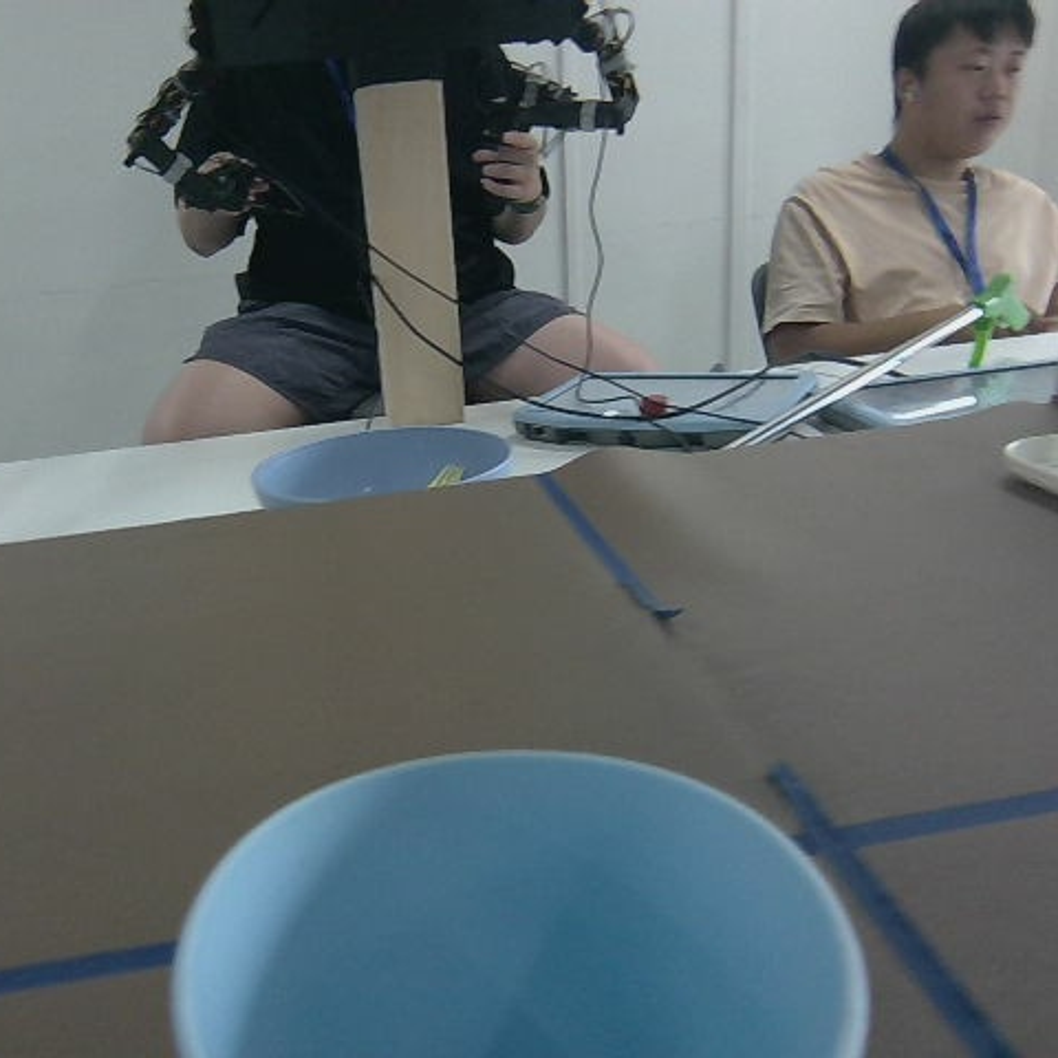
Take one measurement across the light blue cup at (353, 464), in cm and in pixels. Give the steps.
Physical size ≈ 19.7 cm
Edges: (251, 478), (507, 445)
Apparent size = sqrt((507 - 251)^2 + (478 - 445)^2) = 258 px
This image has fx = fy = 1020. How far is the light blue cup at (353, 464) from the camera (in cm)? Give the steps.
Distance = focal length * physical size / apparent size = 1020 * 19.7 / 258 = 77.9 cm
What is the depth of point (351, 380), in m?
1.512
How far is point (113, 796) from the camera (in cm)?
36.2
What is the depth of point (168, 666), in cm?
45.6
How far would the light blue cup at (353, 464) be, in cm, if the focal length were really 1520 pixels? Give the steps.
Distance = focal length * physical size / apparent size = 1520 * 19.7 / 258 = 116.1 cm
